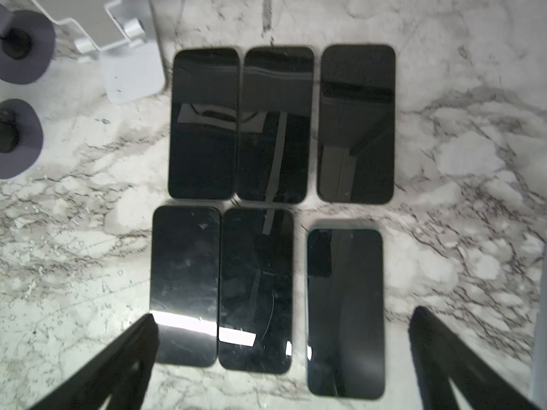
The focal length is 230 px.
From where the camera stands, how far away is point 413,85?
223 mm

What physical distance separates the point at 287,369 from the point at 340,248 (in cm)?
11.8

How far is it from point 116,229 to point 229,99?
0.175 metres

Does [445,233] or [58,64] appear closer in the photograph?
[445,233]

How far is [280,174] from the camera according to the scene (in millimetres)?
224

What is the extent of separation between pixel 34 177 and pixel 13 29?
0.163m

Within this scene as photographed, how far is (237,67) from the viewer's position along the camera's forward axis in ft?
0.748

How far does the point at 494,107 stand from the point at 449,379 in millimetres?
255

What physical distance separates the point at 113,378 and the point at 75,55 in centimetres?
33.0

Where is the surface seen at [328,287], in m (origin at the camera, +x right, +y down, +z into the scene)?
(0.051, 0.072, 0.220)

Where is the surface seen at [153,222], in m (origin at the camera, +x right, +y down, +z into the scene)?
(-0.122, 0.016, 0.231)

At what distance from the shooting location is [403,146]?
0.223 metres

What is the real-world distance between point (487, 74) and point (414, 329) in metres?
0.257

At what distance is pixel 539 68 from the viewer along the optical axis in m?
0.215

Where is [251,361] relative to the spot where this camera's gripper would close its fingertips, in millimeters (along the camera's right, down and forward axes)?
(-18, 92, 127)

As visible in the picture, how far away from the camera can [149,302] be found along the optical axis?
0.238m

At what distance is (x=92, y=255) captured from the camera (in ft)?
0.798

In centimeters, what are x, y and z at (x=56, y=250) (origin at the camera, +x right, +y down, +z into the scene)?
(-23.6, 4.7, 24.6)

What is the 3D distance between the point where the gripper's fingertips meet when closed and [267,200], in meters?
0.139

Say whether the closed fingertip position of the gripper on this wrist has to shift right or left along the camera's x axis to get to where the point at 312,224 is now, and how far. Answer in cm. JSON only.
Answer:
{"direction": "right", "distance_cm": 4.1}

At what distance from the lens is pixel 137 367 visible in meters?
0.075

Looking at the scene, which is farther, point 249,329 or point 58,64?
point 58,64

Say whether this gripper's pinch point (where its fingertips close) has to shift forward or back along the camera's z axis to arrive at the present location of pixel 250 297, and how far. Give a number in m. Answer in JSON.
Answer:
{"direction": "forward", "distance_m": 0.128}

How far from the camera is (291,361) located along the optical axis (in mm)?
228
